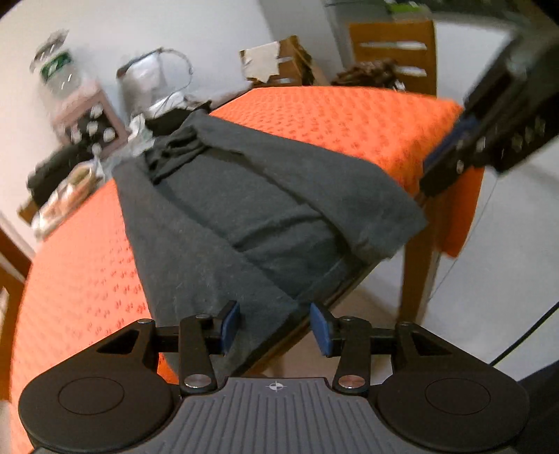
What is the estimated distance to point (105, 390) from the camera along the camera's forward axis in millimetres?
48

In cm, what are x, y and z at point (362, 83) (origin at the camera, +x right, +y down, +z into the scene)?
(28.5, -52.7, 71.5)

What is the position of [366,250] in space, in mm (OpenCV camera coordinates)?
(67, 6, 188)

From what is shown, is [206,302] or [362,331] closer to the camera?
[362,331]

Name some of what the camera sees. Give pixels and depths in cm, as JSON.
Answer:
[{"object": "orange tablecloth", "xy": [332, 118], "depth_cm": 34.6}, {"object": "dark grey garment", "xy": [223, 209], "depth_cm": 26.3}]

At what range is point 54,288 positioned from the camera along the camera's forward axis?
1.022 feet

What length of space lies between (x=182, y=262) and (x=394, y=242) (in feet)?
0.566

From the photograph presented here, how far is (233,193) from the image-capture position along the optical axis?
0.278 meters

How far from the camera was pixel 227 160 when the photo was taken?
1.141ft

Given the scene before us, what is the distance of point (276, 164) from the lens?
27.1 cm

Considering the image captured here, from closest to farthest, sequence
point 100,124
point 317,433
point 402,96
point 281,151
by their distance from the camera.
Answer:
point 317,433, point 281,151, point 402,96, point 100,124

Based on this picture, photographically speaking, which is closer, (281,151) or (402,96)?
(281,151)

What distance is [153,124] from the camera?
66.2cm

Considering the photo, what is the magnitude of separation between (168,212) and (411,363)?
27.0 cm

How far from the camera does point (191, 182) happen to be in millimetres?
340

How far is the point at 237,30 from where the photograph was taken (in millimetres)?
1142

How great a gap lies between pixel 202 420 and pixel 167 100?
1073 millimetres

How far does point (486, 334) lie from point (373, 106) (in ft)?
2.793
